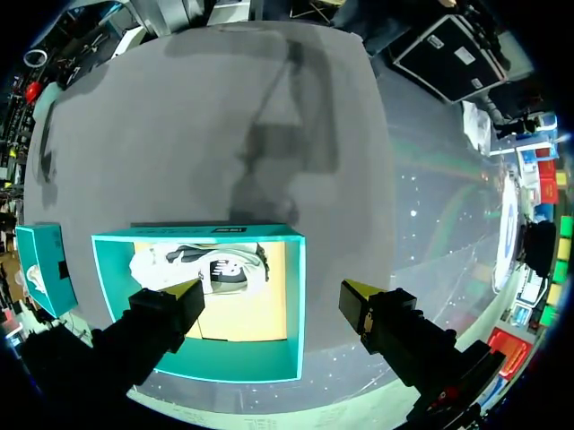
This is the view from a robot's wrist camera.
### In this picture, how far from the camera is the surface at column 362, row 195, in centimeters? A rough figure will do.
That's 41 cm.

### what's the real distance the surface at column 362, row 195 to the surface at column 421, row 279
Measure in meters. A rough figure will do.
Straight line: 1.54 m.

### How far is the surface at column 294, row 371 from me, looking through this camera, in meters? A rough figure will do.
The depth is 0.28 m.

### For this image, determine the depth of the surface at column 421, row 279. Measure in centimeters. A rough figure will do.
It's roughly 130 cm from the lens.

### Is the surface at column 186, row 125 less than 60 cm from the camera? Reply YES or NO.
YES

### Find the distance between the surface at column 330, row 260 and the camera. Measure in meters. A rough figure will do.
Looks like 0.41 m.

